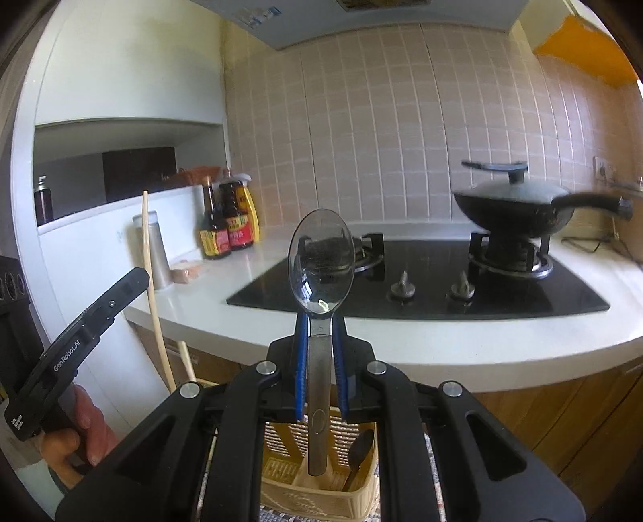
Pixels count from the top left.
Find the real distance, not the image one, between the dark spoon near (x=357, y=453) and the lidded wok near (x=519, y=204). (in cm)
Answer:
About 42.6 cm, straight-line.
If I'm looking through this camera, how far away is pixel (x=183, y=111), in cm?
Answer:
About 64.4 cm.
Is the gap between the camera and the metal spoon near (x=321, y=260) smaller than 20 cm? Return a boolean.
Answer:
True
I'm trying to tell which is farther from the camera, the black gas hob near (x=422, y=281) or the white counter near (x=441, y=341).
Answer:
Probably the black gas hob.
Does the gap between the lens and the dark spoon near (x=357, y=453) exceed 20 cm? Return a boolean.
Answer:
False
